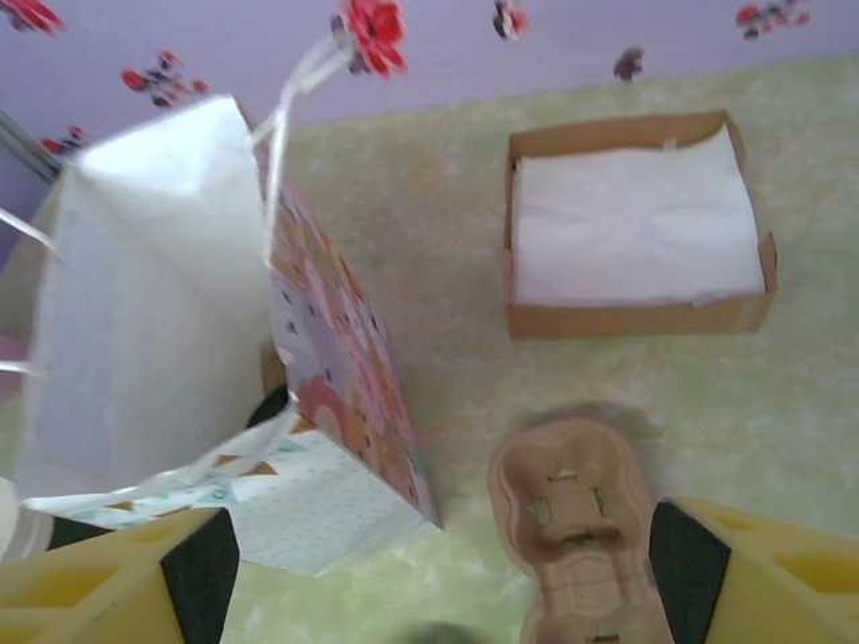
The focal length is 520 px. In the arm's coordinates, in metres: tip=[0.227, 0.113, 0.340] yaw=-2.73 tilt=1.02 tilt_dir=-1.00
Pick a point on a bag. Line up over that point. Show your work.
Bag: at (324, 349)
Going straight down, the gripper lands at: (559, 617)
Error right in the image ≈ -0.080 m
Error up in the image ≈ 0.102 m
Image right, in the arm's axes = (cos(yaw), sin(yaw)) = (cos(-2.73), sin(-2.73)) = (-0.916, -0.400)
Image up, in the arm's axes = (-sin(yaw), cos(yaw)) = (0.400, -0.916)
Move = error right · image right + error up · image up = -0.080 · (-0.916, -0.400) + 0.102 · (0.400, -0.916) = (0.114, -0.061) m
Target = tip + move = (0.227, 0.113) + (0.114, -0.061) = (0.341, 0.052) m
Distance to move = √(0.114² + (-0.061)²) = 0.129 m
Lined up before moving (within 0.02 m)? 0.129 ≥ 0.02, so no
